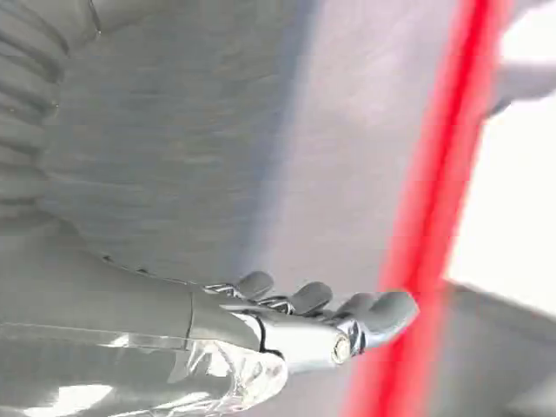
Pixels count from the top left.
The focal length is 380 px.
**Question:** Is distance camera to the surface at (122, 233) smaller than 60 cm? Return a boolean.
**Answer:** false

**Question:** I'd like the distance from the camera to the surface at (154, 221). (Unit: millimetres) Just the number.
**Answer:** 905

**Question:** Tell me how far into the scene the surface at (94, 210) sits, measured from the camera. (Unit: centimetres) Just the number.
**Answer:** 83.8

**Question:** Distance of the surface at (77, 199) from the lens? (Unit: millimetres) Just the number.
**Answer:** 820

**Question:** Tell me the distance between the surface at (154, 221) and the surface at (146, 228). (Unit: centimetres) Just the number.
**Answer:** 2.2

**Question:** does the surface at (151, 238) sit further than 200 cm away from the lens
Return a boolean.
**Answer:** false

